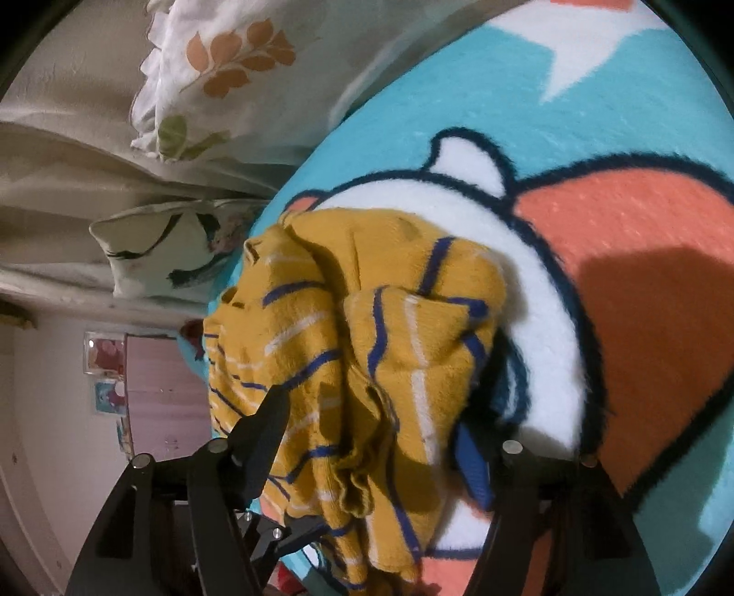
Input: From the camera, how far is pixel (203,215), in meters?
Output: approx. 0.371 meters
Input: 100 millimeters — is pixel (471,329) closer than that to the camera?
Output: yes
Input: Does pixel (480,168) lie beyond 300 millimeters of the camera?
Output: no
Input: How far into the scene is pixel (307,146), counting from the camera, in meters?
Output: approx. 0.251 meters
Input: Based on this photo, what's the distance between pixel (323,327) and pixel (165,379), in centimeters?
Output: approx. 209.3 centimeters
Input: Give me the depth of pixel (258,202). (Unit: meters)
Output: approx. 0.427 meters
